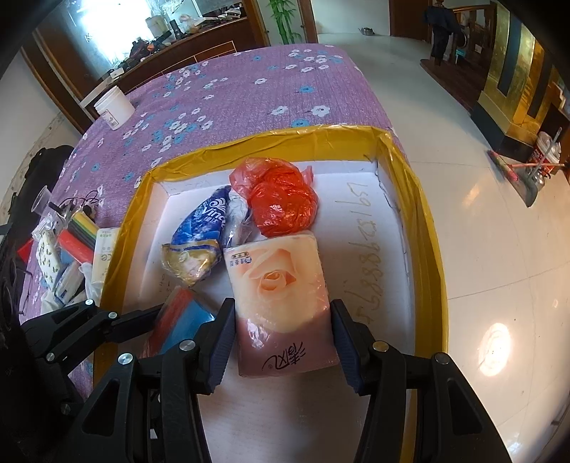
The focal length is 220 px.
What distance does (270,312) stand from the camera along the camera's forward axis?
0.109 meters

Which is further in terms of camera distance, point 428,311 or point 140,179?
point 140,179

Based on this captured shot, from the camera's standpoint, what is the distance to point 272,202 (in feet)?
0.447

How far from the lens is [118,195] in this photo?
0.826 feet

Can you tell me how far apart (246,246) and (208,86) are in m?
0.429

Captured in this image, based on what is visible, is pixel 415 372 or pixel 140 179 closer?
pixel 415 372

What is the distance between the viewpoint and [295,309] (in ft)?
0.354

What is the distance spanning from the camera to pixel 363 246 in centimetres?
14.3

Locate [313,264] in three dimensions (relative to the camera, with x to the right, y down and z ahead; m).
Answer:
(0.017, 0.010, 0.116)

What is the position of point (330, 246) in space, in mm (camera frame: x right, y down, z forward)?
(34, 1, 149)

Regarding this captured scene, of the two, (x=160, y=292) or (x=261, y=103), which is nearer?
(x=160, y=292)

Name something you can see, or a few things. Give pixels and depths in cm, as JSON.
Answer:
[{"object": "pink rose-print tissue pack", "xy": [281, 292], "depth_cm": 11.1}, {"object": "crumpled red plastic bag", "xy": [281, 203], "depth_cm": 13.6}]

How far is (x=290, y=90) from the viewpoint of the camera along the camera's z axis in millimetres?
268

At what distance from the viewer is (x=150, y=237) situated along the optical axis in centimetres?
19.4

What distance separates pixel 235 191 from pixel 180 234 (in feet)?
0.173

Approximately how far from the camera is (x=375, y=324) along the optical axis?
0.120 m

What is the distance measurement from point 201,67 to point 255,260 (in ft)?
1.940

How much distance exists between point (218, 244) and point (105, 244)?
14.8 centimetres
